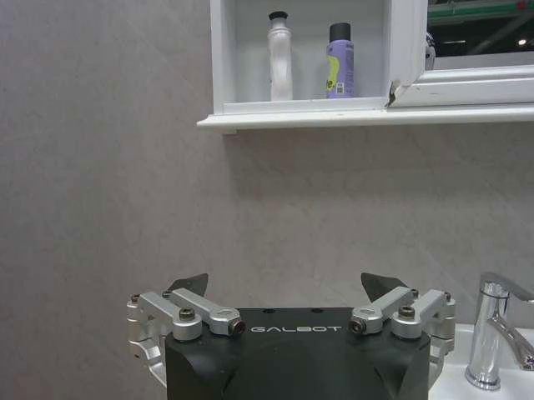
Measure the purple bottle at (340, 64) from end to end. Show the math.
Actual span ≈ 11.5 cm
Endpoints: (340, 23), (340, 97)
Span in the image = 97 − 23 = 74 px
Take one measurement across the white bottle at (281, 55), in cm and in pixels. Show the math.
Actual span ≈ 3.3 cm
Endpoints: (270, 56), (290, 55)
Span in the image = √((290 − 270)² + (56 − 55)²) = 20 px
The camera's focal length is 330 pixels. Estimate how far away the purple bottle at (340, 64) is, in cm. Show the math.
Distance = focal length × actual span / span in the image = 330 × 11.5 / 74 = 51.3 cm
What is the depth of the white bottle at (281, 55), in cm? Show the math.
Distance = focal length × actual span / span in the image = 330 × 3.3 / 20 = 54.5 cm
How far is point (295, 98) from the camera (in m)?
0.603
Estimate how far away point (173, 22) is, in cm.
61.6
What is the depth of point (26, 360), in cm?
78.7
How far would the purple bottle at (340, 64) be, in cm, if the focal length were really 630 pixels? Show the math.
Distance = focal length × actual span / span in the image = 630 × 11.5 / 74 = 97.9 cm
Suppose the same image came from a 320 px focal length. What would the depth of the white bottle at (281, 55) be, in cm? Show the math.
Distance = focal length × actual span / span in the image = 320 × 3.3 / 20 = 52.8 cm
